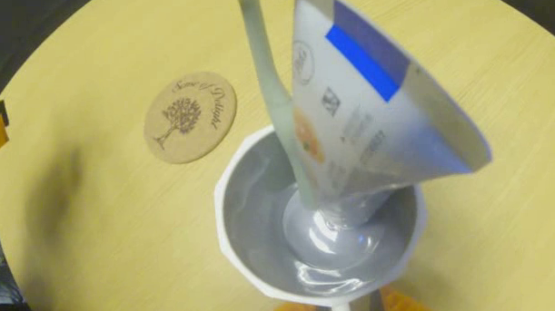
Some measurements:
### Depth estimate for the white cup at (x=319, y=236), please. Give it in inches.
6.1 in

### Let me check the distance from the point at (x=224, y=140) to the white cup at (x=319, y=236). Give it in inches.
4.9 in

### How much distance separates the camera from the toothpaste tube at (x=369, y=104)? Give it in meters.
0.050 m

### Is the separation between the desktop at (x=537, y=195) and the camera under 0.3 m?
yes

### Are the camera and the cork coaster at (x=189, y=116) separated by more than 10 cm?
yes

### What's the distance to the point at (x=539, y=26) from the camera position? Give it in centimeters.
22.3 cm

